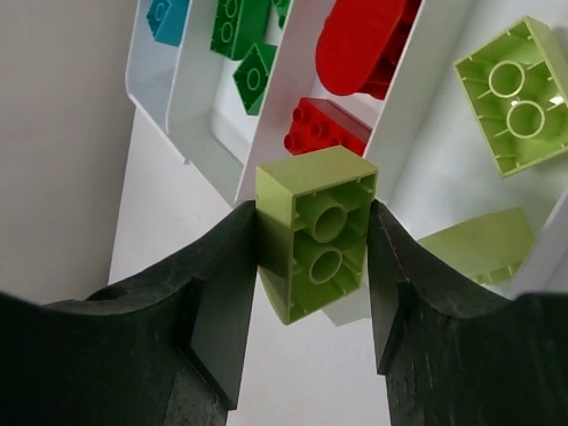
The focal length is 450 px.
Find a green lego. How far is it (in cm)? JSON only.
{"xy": [314, 195], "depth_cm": 12.7}
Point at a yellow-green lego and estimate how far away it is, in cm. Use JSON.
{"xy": [487, 246], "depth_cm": 15.4}
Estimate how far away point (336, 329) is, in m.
0.258
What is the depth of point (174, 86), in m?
0.319
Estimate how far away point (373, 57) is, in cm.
18.8
